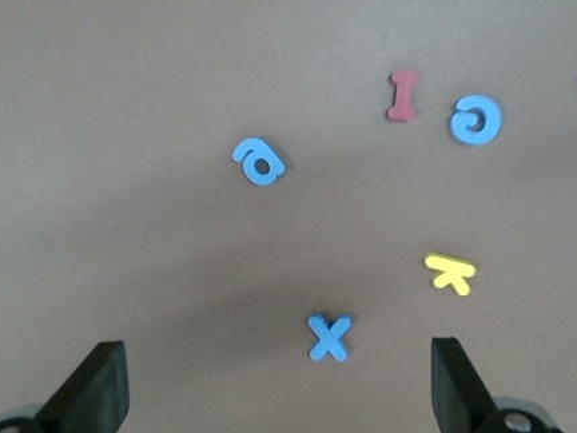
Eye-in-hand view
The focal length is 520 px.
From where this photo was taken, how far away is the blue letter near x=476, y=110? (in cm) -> 33.9 cm.
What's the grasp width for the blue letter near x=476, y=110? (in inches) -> That'd be about 1.3 in.
